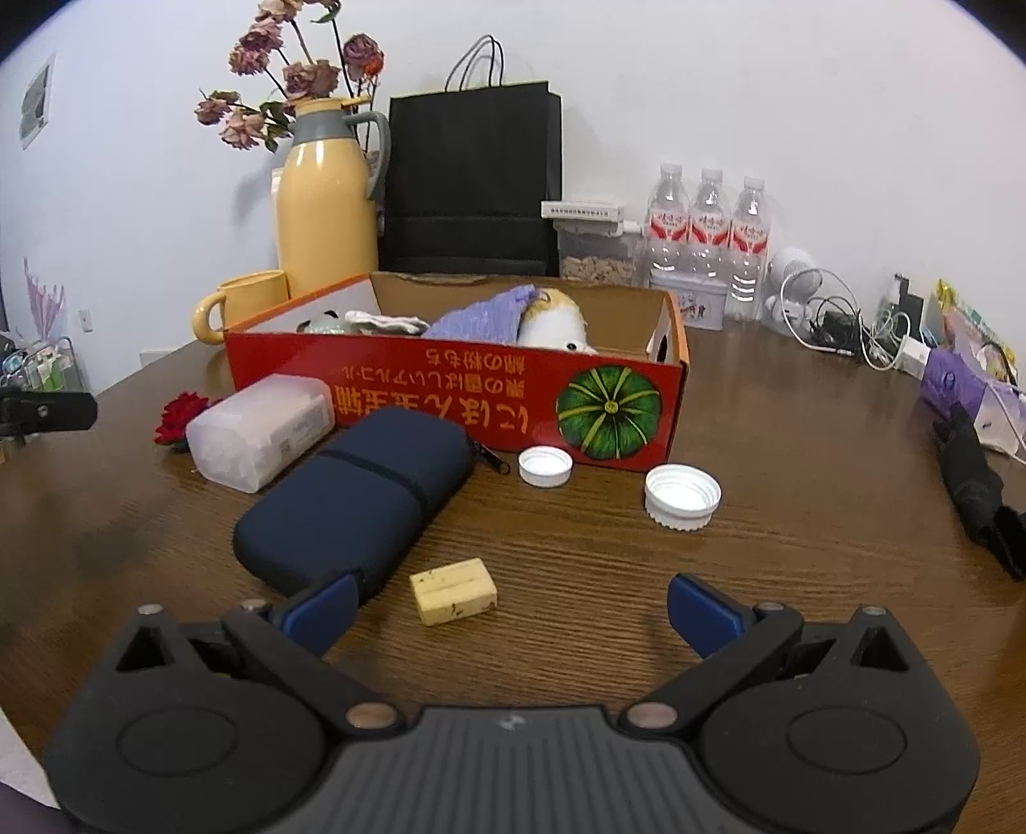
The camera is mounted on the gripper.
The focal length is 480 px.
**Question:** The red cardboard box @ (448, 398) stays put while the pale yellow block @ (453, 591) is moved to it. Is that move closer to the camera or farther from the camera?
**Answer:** Farther.

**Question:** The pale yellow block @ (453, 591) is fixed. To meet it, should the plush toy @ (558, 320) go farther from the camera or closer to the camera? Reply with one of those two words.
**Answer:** Closer.

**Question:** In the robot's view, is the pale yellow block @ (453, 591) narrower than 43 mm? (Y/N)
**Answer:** Y.

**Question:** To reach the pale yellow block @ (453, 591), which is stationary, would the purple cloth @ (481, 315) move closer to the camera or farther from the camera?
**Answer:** Closer.

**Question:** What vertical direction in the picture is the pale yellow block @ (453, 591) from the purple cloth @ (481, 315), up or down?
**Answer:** Down.

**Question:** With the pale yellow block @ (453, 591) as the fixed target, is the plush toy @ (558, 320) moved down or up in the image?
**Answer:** Down.

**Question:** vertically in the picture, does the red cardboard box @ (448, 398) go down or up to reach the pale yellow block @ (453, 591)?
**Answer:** Down.

